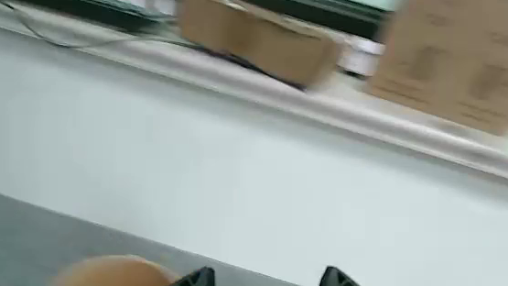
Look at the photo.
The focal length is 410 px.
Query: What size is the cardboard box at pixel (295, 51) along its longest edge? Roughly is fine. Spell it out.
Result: seven inches
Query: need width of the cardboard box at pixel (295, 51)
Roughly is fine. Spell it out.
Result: two inches
